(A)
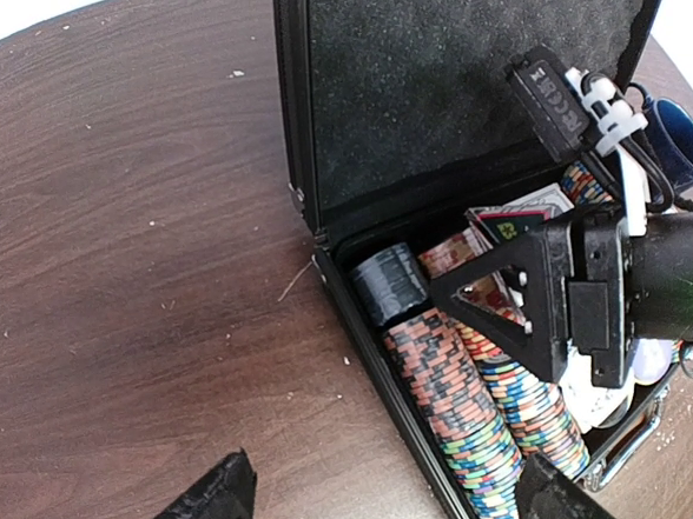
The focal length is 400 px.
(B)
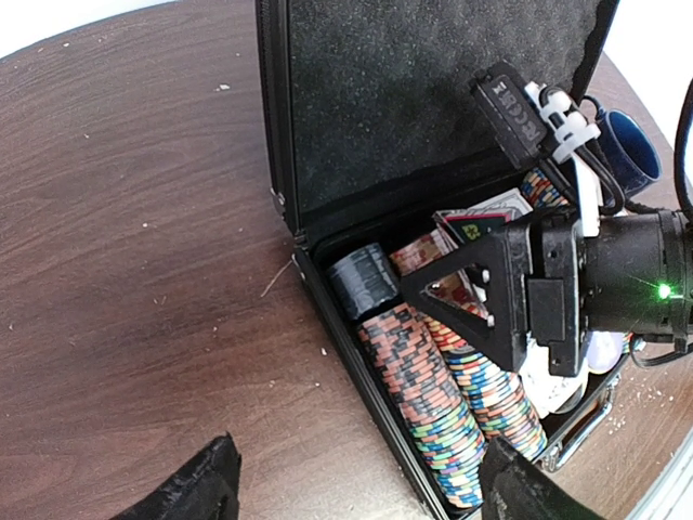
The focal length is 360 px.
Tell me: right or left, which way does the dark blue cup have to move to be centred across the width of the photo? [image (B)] left
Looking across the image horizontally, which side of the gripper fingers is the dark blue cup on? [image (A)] right
